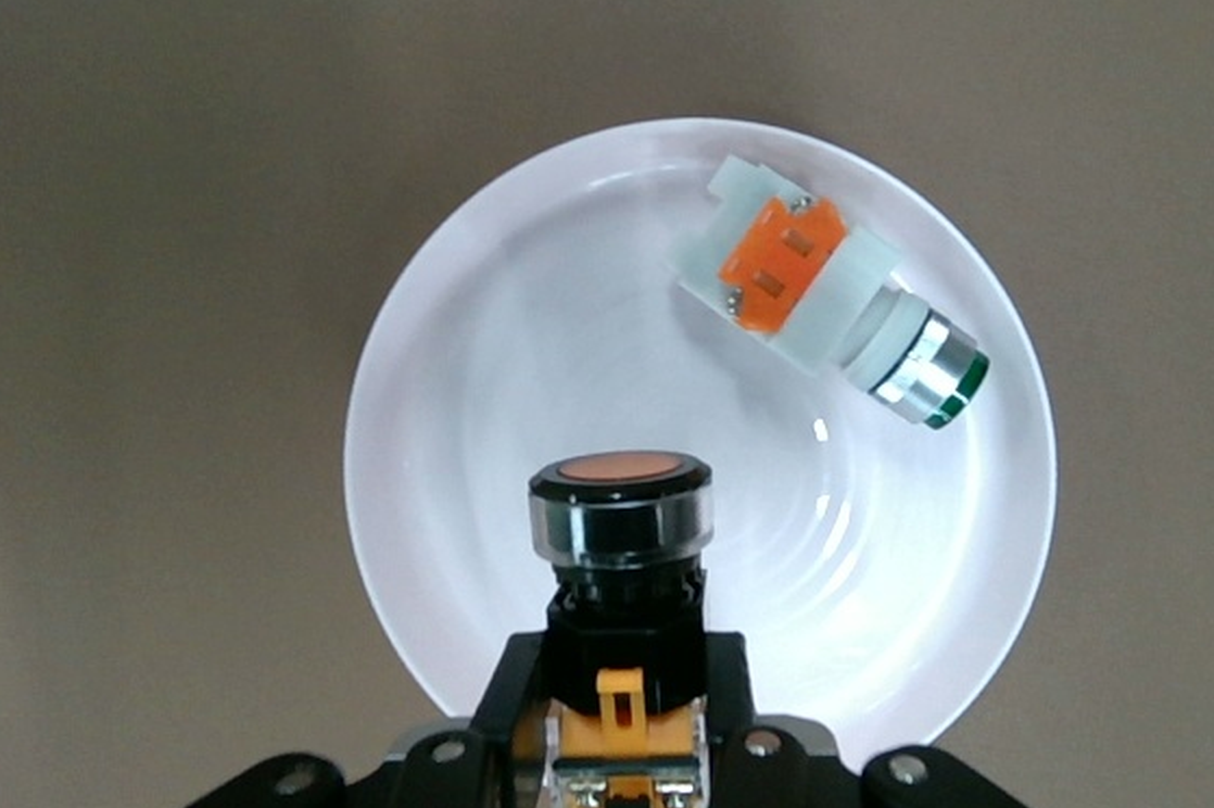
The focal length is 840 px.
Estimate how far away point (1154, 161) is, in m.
0.222
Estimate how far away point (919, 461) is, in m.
0.227
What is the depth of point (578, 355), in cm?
23.3
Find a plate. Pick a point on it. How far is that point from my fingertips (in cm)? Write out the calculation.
Where the fingertips would meet: at (625, 678), depth ≈ 16.4 cm
Plate: at (876, 559), depth ≈ 23.1 cm
Ahead = object depth - fingertip depth = 23.1 - 16.4 = 6.7 cm
Right of the fingertips ≈ 6.5 cm
Down from the fingertips ≈ -0.8 cm
Total distance = sqrt(ahead^2 + right^2 + down^2) = sqrt(6.7^2 + 6.5^2 + (-0.8)^2) = 9.4 cm
